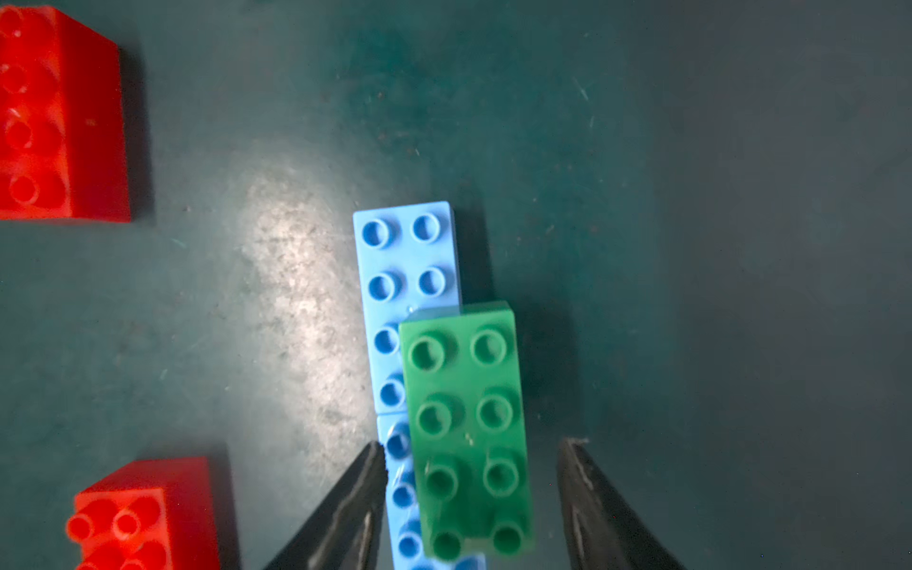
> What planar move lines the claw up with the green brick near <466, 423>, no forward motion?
Just 0.1 inches right and 0.6 inches up.
